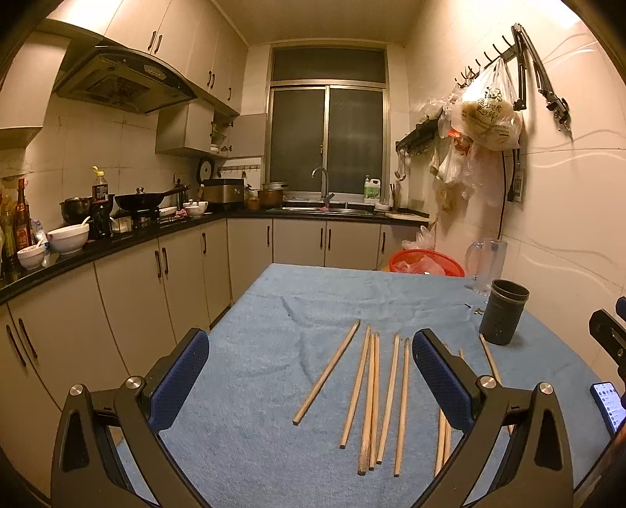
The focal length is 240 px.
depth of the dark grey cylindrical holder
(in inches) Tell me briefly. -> 11.8 inches from the camera.
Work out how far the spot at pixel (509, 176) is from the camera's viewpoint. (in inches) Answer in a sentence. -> It's about 23.2 inches away.
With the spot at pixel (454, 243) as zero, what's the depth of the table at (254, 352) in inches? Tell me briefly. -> Just about -30.6 inches.
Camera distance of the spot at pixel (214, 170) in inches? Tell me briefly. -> Roughly 80.3 inches from the viewpoint.
